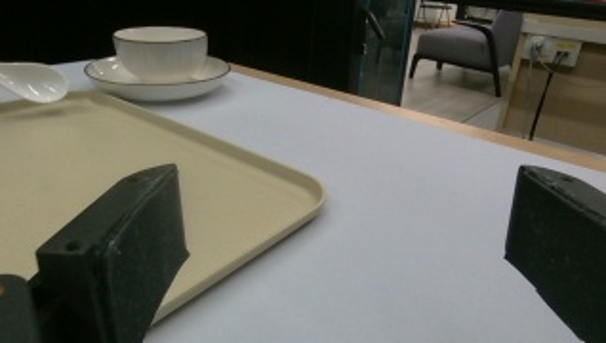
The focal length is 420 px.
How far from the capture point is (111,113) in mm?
469

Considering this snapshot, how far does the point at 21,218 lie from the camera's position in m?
0.286

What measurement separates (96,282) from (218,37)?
4.315ft

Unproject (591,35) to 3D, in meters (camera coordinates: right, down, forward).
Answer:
(0.896, -0.424, 1.235)

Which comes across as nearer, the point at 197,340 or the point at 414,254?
the point at 197,340

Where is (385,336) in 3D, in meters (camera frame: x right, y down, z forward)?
(0.041, 0.082, 0.204)

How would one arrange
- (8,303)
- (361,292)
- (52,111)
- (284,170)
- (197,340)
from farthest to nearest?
1. (52,111)
2. (284,170)
3. (361,292)
4. (197,340)
5. (8,303)

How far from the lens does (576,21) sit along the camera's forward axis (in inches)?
49.21

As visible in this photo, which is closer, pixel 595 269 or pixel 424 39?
pixel 595 269

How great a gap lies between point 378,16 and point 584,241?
6.417 feet

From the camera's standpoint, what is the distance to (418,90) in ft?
10.610

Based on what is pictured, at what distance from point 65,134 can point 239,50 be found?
40.27 inches

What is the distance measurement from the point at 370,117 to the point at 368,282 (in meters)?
0.304

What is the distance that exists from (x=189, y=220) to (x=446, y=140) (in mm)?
292

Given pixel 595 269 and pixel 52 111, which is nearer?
pixel 595 269

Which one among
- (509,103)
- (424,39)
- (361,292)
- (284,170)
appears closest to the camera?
(361,292)

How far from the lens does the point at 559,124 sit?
4.509 feet

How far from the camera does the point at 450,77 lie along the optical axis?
371.8 cm

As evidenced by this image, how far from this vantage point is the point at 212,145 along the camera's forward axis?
0.387 metres

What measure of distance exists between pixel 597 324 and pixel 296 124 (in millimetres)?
417

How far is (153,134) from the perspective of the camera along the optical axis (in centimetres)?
41.8

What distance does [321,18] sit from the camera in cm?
143.5

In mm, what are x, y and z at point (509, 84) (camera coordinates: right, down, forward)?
(733, -308, 1429)
